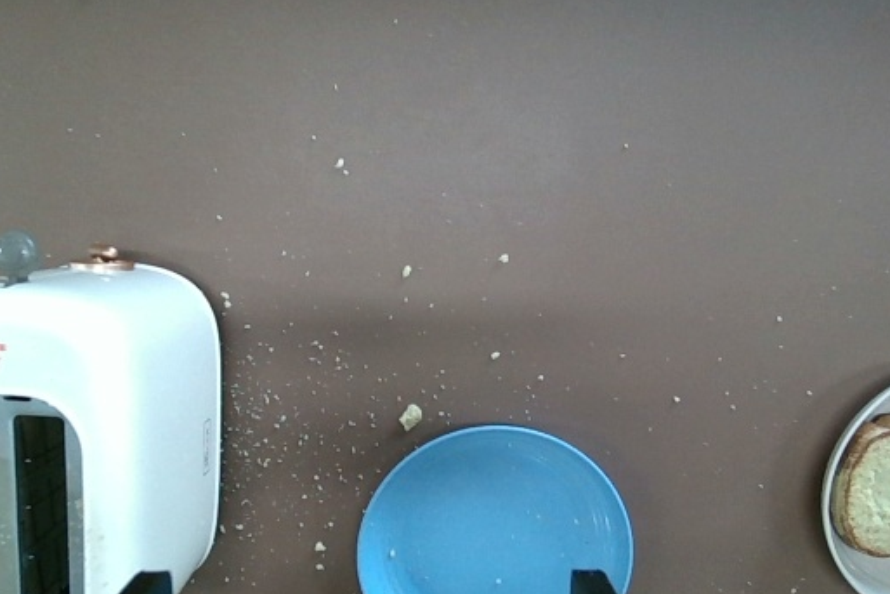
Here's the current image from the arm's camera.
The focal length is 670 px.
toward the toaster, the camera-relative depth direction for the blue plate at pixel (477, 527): closer
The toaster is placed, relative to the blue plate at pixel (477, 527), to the left in this shot.
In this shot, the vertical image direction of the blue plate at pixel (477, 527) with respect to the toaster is down.
